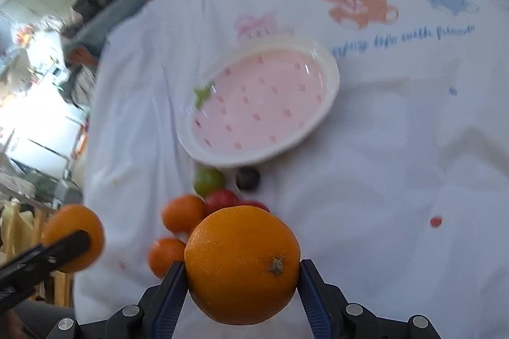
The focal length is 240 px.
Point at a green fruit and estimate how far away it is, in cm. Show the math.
Pixel: (210, 180)
Edges: (193, 188), (222, 173)
Size in the image = sqrt((222 - 193)^2 + (188 - 173)^2) = 33 px
True size ≈ 3.3 cm
Depth = focal length * true size / size in the image = 240 * 3.3 / 33 = 24.0 cm
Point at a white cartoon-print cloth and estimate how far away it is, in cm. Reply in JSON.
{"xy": [418, 199], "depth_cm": 14.2}
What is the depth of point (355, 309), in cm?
7.2
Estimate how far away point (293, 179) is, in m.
0.20
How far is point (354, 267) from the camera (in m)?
0.15
